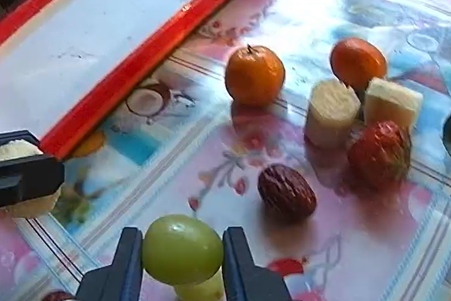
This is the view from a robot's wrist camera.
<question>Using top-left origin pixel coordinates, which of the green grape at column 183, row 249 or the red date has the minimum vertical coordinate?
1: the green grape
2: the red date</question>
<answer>2</answer>
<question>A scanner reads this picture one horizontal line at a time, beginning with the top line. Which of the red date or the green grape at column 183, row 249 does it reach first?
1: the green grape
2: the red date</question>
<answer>2</answer>
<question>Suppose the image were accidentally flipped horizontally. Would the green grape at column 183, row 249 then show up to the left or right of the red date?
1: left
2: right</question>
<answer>2</answer>
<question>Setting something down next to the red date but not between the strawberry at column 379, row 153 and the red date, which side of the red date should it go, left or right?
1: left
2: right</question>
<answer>1</answer>
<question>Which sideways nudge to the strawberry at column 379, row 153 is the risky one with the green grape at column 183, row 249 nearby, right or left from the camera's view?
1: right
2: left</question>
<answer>2</answer>
